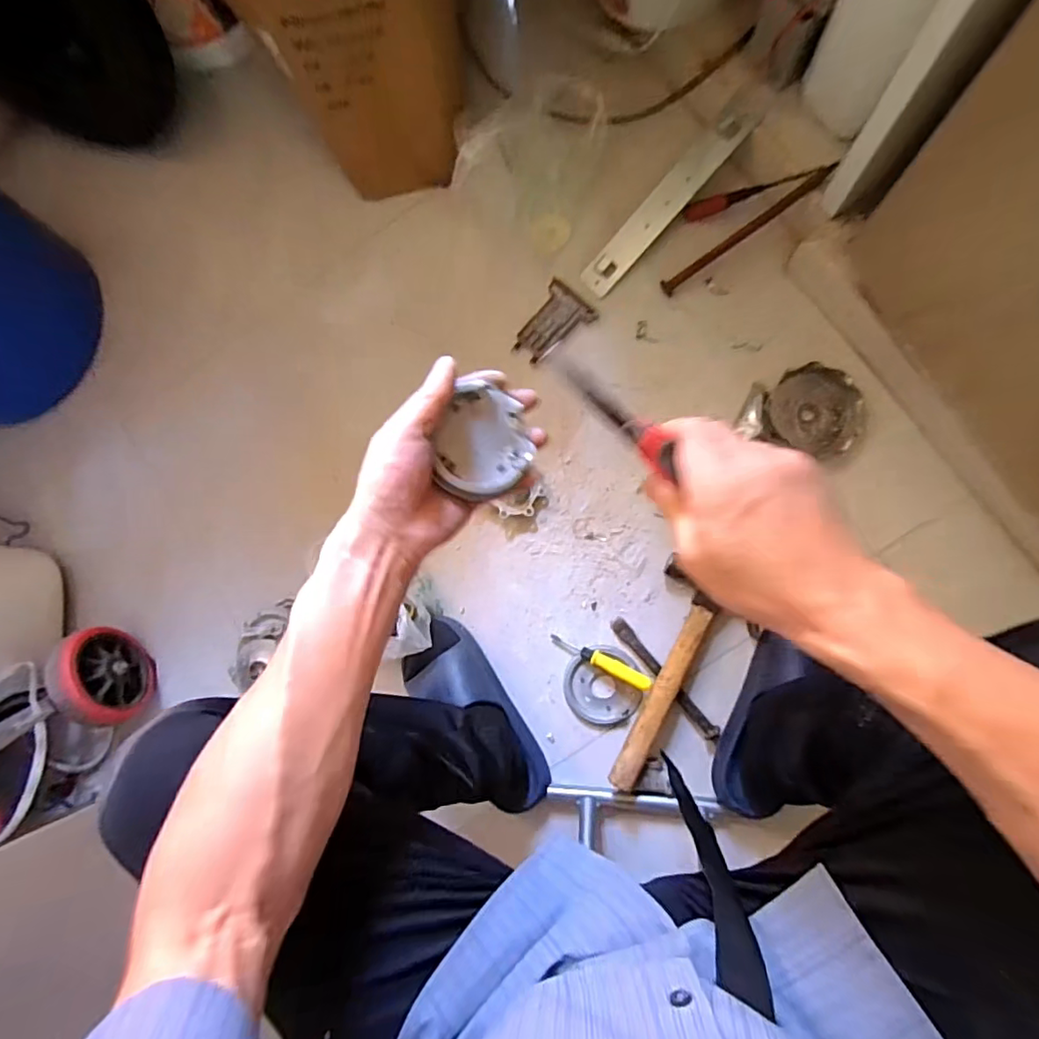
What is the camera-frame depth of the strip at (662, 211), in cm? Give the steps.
Edges: (757, 100), (589, 290)
Actual size parallel to the image plane: about 34.5 cm
Size in the image = sqrt((757 - 589)^2 + (290 - 100)^2) = 254 px
Focal length: about 570 px
Distance = focal length * actual size / size in the image = 570 * 34.5 / 254 = 77.4 cm
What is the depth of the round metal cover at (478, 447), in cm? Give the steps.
Edges: (480, 376), (480, 503)
Actual size parallel to the image plane: about 9.2 cm
Size in the image = 503 - 376 = 127 px
Distance = focal length * actual size / size in the image = 570 * 9.2 / 127 = 41.3 cm
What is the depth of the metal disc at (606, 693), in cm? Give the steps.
Edges: (602, 645), (602, 729)
Actual size parallel to the image plane: about 11.3 cm
Size in the image = 729 - 645 = 84 px
Distance = focal length * actual size / size in the image = 570 * 11.3 / 84 = 76.7 cm
